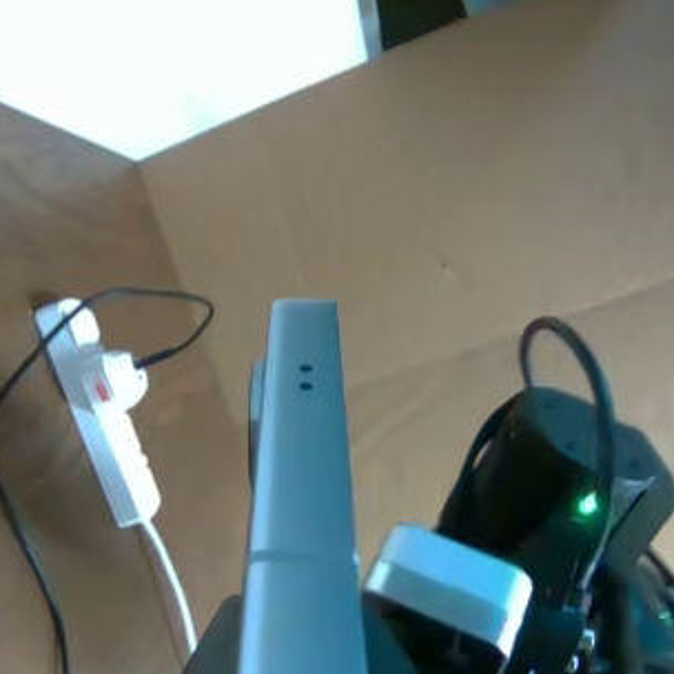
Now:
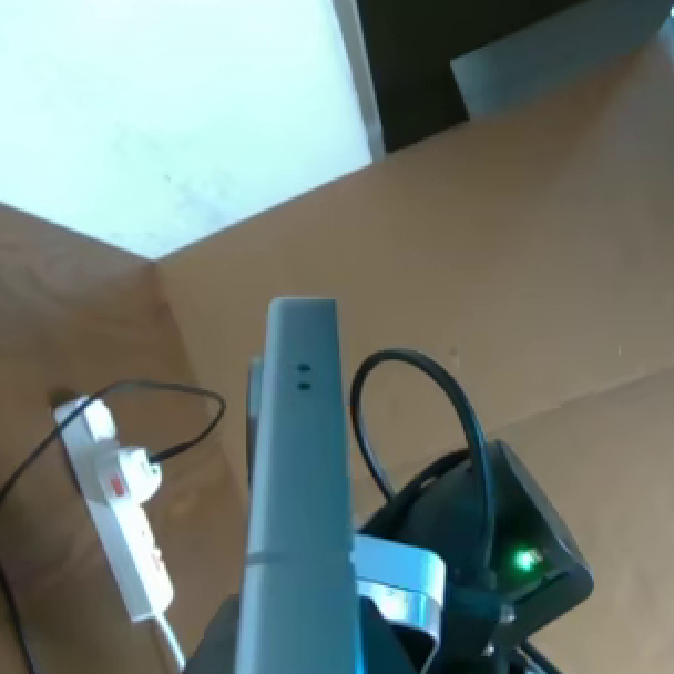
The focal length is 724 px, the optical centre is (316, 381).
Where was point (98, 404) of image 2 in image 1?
[84, 312]
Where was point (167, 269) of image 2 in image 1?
[151, 170]
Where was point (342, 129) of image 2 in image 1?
[338, 20]
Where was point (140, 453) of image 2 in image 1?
[125, 358]
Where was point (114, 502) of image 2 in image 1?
[98, 407]
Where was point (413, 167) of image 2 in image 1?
[411, 66]
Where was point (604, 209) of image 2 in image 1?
[608, 116]
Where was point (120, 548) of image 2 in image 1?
[106, 455]
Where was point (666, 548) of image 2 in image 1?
hidden
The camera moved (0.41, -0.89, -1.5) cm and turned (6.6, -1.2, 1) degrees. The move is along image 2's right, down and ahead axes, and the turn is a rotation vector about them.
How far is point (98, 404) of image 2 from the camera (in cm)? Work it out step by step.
Same point in image 1: (84, 312)
Lens distortion: small
Corrected for the turn = (84, 312) rotated by (-6.6, 1.2, -1) degrees = (101, 400)
Parallax in y = 400 - 404 = -4 px, too small to triangulate
Estimated depth ≈ 67.6 cm
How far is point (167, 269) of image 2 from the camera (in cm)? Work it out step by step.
Same point in image 1: (151, 170)
Lens distortion: small
Corrected for the turn = (151, 170) rotated by (-6.6, 1.2, -1) degrees = (168, 261)
Parallax in y = 261 - 269 = -8 px, too small to triangulate
Estimated depth ≈ 109.7 cm
